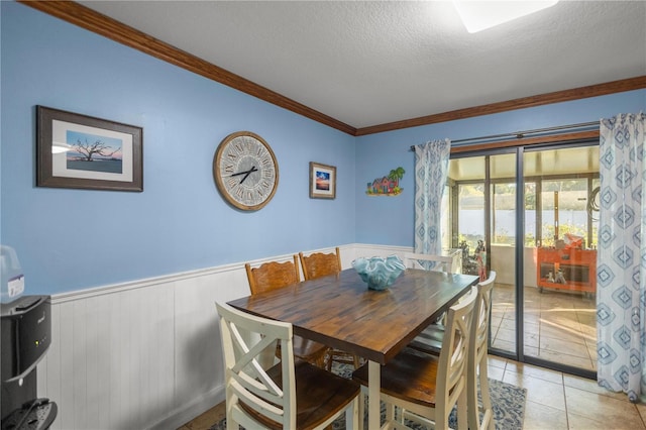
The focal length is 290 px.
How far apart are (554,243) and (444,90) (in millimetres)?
1800

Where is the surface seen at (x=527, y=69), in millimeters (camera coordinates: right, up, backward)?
(1517, 1082, -2182)

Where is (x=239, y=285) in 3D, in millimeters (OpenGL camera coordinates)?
(-679, -572, -2398)

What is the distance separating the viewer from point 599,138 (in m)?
2.49

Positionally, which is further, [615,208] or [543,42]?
[615,208]

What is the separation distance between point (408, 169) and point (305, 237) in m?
1.45

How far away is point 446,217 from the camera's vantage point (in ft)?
10.6

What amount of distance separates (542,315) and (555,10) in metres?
2.65

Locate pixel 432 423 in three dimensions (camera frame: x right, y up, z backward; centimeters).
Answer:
(67, -127, -179)

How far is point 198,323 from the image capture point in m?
2.11

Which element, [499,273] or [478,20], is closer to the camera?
[478,20]

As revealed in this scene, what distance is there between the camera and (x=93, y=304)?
162 cm

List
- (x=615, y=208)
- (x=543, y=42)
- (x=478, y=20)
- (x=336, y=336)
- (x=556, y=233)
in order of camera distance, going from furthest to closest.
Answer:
(x=556, y=233) → (x=615, y=208) → (x=543, y=42) → (x=478, y=20) → (x=336, y=336)

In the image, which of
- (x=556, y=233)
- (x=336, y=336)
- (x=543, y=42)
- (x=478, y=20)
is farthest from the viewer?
(x=556, y=233)

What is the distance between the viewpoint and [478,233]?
3117 mm

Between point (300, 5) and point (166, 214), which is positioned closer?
point (300, 5)

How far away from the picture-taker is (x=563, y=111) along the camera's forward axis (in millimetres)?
2615

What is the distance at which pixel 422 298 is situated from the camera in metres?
1.77

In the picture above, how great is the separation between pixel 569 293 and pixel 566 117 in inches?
64.2

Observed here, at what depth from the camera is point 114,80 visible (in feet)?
5.63

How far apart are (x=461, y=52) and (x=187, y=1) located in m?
1.69

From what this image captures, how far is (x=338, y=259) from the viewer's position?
2.82 meters

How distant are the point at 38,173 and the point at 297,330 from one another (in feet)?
4.90
